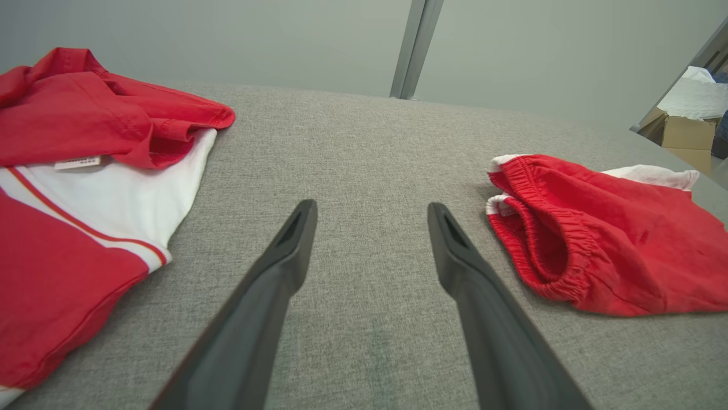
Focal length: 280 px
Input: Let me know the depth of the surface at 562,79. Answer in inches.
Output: 27.0 in.
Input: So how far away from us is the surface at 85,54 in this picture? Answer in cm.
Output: 25.0 cm.
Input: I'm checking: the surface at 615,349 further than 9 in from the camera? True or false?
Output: False.
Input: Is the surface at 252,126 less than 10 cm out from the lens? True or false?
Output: False.
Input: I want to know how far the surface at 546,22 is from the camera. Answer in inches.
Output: 22.8 in.
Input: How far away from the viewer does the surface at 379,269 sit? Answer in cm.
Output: 15.7 cm.
